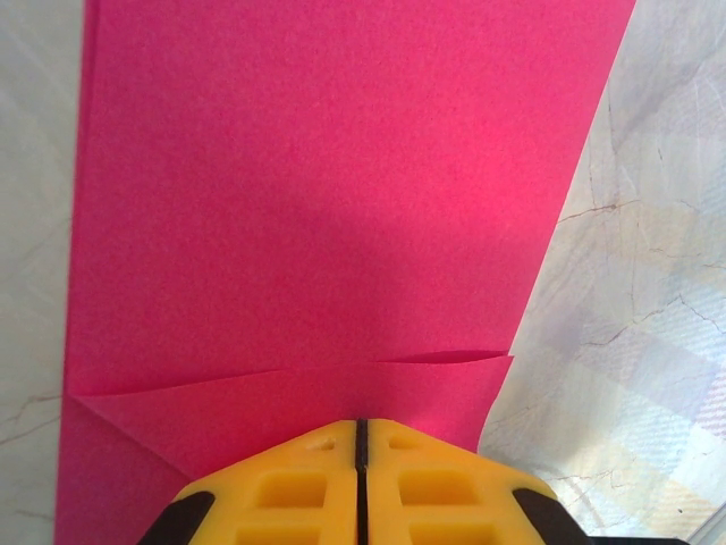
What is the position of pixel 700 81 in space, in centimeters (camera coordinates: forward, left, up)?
(12.5, -9.8, 5.5)

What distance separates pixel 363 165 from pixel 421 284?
2.8 centimetres

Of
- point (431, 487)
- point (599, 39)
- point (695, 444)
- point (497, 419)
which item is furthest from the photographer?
point (695, 444)

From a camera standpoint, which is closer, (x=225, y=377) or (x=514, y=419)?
(x=225, y=377)

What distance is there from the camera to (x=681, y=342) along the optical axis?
196 mm

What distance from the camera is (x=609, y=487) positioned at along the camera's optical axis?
0.689 ft

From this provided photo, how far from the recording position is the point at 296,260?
0.070m

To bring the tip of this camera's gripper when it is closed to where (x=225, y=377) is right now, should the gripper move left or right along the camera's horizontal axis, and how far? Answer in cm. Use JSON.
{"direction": "left", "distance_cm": 2.2}

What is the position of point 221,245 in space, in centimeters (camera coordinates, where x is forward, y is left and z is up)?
(6.3, 1.9, 0.4)

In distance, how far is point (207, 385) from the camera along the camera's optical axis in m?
0.069

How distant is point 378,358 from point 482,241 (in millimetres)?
33

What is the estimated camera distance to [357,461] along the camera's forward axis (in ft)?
0.252

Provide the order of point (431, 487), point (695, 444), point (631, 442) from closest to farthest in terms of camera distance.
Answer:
point (431, 487) → point (631, 442) → point (695, 444)

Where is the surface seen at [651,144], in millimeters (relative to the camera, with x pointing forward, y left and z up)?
(122, -82, 36)

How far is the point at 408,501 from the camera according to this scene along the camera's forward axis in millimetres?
72

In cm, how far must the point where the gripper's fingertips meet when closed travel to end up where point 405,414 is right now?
1.3

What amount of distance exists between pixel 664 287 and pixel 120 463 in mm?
179

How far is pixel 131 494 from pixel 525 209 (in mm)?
93

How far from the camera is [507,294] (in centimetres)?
10.6

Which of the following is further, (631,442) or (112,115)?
(631,442)

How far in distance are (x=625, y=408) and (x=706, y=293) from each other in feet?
0.208

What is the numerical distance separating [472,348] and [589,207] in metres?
0.049

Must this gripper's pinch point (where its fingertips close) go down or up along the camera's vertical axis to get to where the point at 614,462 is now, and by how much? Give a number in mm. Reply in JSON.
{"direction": "down", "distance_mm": 51}

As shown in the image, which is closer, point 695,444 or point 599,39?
point 599,39

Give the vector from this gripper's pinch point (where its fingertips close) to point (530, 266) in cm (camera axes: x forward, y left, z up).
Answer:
(1.5, -4.1, 3.7)

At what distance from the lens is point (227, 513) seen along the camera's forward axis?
0.058m

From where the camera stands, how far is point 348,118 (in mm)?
67
